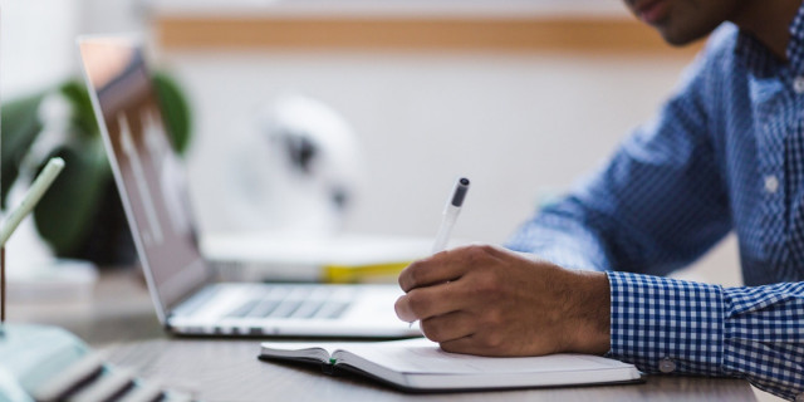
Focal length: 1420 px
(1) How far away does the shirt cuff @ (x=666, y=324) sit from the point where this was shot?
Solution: It's roughly 111.6 centimetres from the lens.
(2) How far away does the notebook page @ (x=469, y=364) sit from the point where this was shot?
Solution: It's roughly 102.6 centimetres from the lens.
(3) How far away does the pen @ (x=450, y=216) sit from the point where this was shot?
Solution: It's roughly 111.8 centimetres from the lens.
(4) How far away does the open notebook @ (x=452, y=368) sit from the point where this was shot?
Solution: It's roughly 100.5 centimetres from the lens.
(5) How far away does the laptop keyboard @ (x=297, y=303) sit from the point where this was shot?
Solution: It's roughly 136.0 centimetres from the lens.
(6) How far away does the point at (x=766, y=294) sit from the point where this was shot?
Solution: It's roughly 113.3 centimetres from the lens.
